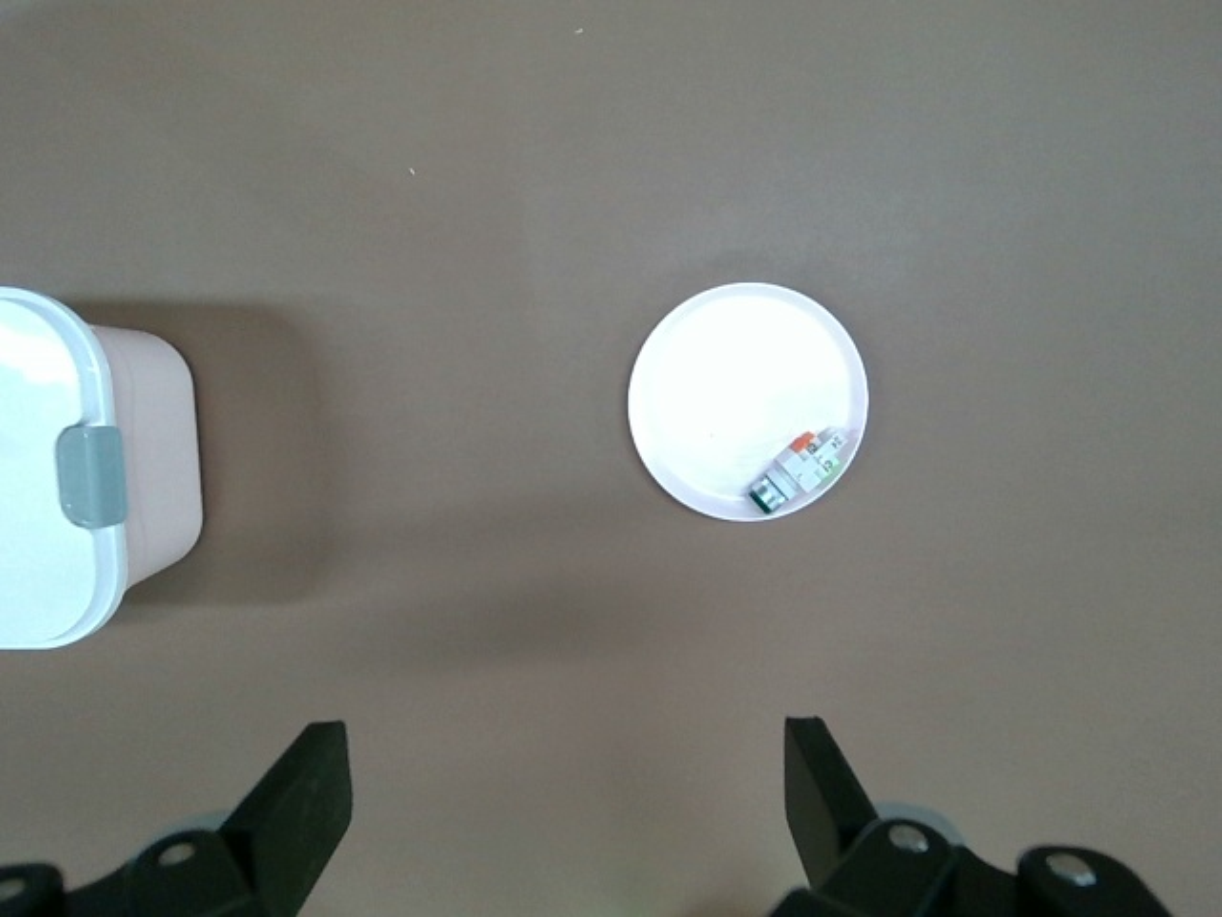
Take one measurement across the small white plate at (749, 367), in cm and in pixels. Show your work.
Real size ≈ 18.5 cm
Edge pixels: (629, 402), (867, 402)
Size in the image = 867 - 629 = 238 px
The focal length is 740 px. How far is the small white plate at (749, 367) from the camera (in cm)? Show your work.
Distance from the camera = focal length × real size / size in the image = 740 × 18.5 / 238 = 57.5 cm
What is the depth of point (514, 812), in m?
0.651
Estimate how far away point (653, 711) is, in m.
0.629
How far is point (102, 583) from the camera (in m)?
0.484
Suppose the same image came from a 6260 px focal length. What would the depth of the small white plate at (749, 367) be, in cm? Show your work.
Distance from the camera = focal length × real size / size in the image = 6260 × 18.5 / 238 = 486.6 cm
